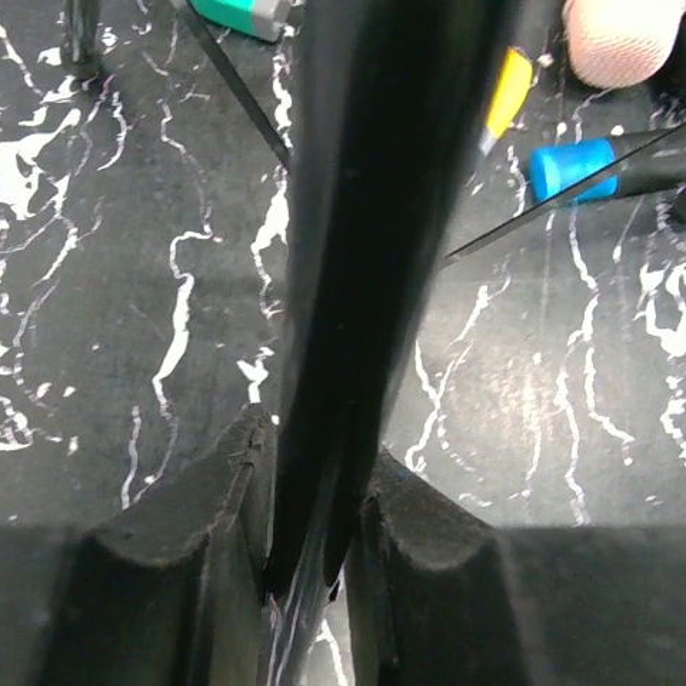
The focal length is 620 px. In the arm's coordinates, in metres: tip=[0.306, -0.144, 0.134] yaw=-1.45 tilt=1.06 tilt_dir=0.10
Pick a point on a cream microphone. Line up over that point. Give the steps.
Cream microphone: at (620, 29)
Going straight down, the gripper lands at: (303, 422)
Gap right in the image ≈ 0.138 m
Gap up in the image ≈ 0.172 m
Image right, in the arm's axes = (cos(yaw), sin(yaw)) = (cos(-1.45), sin(-1.45)) = (0.121, -0.993)
Image up, in the arm's axes = (-sin(yaw), cos(yaw)) = (0.993, 0.121)
Move = gap right · image right + gap up · image up = 0.138 · (0.121, -0.993) + 0.172 · (0.993, 0.121) = (0.187, -0.116) m
New position = tip + move = (0.306, -0.144) + (0.187, -0.116) = (0.493, -0.260) m
Distance to move = √(0.187² + (-0.116)²) = 0.220 m
Lined up to begin with (within 0.02 m)? 0.220 ≥ 0.02, so no
